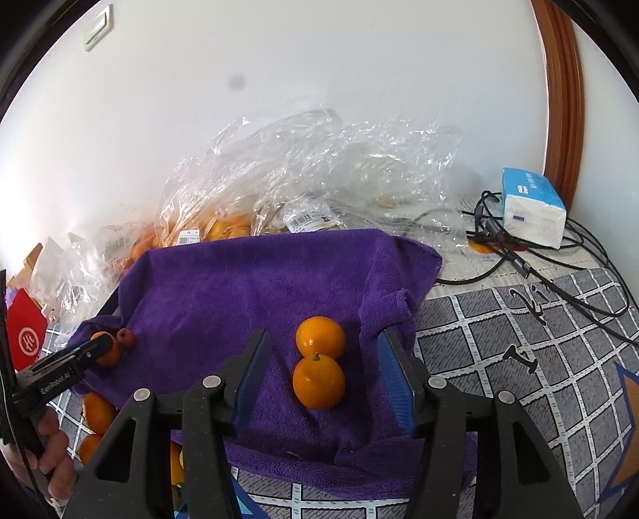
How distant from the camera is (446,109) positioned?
273mm

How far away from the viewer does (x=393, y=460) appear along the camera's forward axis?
0.08 metres

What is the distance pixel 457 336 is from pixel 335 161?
0.771ft

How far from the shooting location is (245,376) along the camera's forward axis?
0.08 meters

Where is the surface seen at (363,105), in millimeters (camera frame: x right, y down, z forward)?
(55, -233, 286)

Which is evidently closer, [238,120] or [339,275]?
[339,275]

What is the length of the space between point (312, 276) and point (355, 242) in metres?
0.05

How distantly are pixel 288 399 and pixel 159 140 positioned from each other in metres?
0.44

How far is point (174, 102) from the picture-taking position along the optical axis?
0.27 metres

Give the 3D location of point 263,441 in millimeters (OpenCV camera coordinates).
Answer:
(-38, 107, 126)

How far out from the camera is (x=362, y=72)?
255mm

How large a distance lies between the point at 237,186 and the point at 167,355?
24.6cm

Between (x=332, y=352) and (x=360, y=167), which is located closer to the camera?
(x=332, y=352)

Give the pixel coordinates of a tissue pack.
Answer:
(533, 207)

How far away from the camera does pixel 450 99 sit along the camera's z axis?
0.26 meters

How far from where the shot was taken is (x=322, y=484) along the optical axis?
0.09m

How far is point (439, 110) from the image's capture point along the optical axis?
277 mm

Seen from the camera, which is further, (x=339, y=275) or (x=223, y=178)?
(x=223, y=178)
